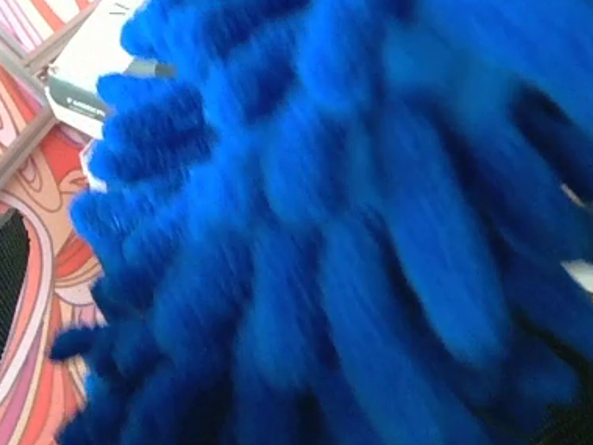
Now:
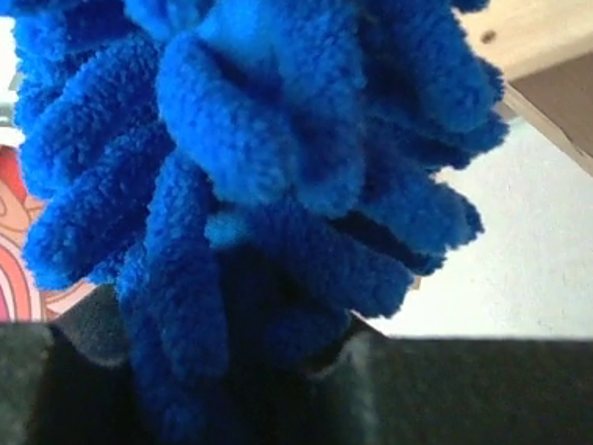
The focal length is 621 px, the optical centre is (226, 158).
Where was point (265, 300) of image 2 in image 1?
moved
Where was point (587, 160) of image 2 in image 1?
out of view
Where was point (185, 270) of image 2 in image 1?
moved
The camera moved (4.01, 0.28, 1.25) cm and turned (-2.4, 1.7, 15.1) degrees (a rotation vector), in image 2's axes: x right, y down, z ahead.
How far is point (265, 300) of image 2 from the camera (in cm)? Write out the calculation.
Match in image 1: it moved, so can't triangulate
Depth ≈ 8.6 cm
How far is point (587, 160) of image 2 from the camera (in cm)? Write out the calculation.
Match in image 1: out of view, so can't triangulate
Depth ≈ 36.3 cm
